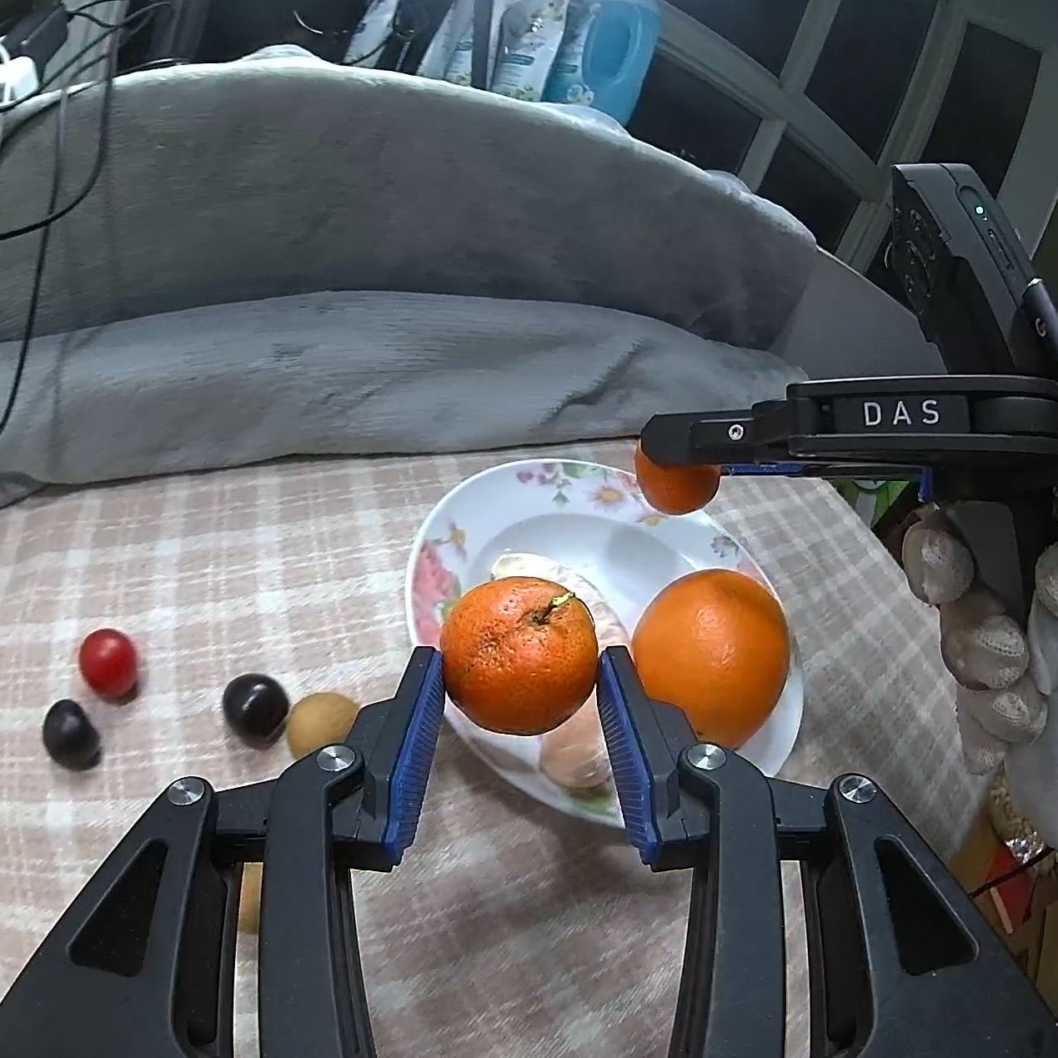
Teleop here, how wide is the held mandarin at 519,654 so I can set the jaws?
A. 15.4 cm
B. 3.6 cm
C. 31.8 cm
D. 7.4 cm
B.
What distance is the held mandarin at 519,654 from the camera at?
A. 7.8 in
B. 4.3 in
B.
